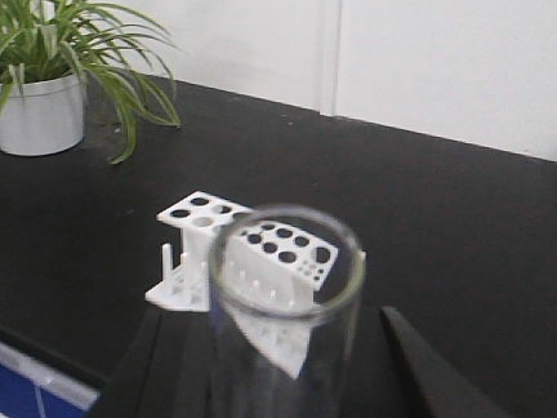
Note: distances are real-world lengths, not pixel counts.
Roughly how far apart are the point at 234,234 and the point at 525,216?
0.86 m

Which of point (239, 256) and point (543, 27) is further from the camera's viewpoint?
point (543, 27)

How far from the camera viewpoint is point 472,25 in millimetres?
1011

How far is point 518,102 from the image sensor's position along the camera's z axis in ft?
3.38

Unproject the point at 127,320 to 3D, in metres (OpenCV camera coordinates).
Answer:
(-0.162, 0.119, 0.683)

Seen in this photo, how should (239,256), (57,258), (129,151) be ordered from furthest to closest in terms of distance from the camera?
(129,151) > (57,258) > (239,256)

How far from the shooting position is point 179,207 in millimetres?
708

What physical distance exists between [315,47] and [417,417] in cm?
112.1

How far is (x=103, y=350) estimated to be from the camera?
645mm

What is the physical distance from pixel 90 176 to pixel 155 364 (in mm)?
909

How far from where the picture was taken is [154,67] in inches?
54.26

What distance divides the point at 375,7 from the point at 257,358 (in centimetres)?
106.4

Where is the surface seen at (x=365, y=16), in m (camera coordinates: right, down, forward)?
(0.150, -0.333, 1.089)

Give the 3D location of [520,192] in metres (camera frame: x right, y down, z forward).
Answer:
(0.356, -0.024, 0.950)

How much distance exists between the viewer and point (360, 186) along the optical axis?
0.95m

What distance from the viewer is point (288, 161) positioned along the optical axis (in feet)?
3.35

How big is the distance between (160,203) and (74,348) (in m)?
0.29

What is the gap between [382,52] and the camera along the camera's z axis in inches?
43.45

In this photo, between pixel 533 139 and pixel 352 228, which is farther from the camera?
pixel 533 139

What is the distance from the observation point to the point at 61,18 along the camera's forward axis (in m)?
0.93

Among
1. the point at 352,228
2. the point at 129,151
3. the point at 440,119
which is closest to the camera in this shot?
the point at 352,228

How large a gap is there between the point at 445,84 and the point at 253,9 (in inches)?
15.19

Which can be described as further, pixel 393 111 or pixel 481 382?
pixel 393 111
